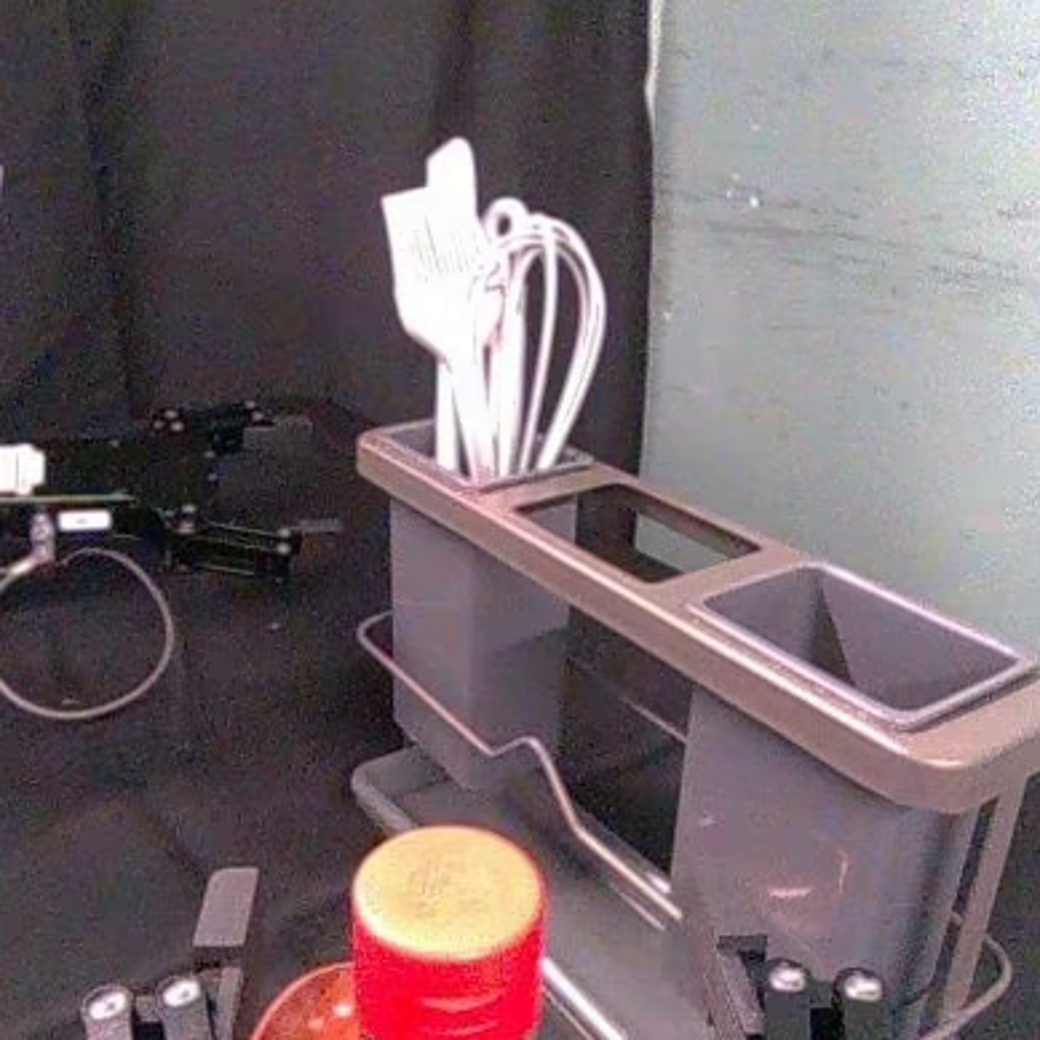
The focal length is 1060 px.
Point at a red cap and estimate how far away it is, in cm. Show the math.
Position in the image: (450, 950)
Edges: (354, 949), (544, 949)
Span in pixels = 544 - 354 = 190 px
Physical span ≈ 2.8 cm
Distance from the camera = focal length * physical span / span in pixels = 1060 * 2.8 / 190 = 15.6 cm
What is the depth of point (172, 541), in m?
0.457
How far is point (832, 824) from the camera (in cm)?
23.7
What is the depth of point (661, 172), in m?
0.960
